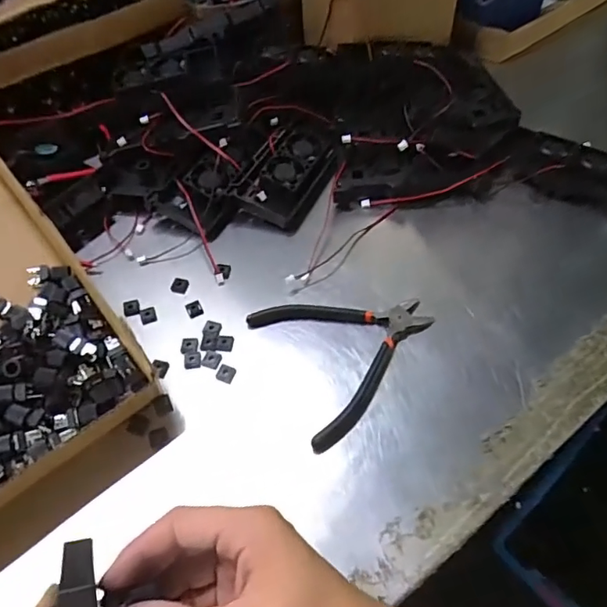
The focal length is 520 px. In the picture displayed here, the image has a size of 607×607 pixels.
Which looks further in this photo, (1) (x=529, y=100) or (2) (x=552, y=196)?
(1) (x=529, y=100)

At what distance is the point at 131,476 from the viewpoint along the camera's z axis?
0.378 metres

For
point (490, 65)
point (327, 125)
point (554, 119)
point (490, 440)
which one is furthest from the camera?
point (554, 119)

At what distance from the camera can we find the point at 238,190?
0.509m

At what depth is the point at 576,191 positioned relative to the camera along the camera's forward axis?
1.633ft

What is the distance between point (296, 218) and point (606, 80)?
80.8 centimetres

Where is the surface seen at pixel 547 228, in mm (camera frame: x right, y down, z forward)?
(234, -72, 492)

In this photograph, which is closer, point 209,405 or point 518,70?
point 209,405

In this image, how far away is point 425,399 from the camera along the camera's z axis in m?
0.398

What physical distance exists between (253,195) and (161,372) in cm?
19.7

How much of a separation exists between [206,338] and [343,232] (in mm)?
171

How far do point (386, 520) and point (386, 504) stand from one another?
0.033 feet

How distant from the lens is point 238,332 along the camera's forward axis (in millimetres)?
440

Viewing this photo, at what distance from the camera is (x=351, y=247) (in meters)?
0.491

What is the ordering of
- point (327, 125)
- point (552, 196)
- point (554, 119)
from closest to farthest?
1. point (552, 196)
2. point (327, 125)
3. point (554, 119)

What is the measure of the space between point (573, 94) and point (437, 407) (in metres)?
0.945

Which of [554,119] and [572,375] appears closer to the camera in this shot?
[572,375]

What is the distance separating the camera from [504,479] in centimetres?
36.0

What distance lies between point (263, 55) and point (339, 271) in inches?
10.27

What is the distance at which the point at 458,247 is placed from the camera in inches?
19.43

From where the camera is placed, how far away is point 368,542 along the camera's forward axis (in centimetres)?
34.2

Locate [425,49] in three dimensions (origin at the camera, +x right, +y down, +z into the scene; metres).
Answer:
(0.141, -0.293, 0.595)

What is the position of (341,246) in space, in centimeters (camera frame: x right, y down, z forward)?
(3.6, -5.4, 49.2)
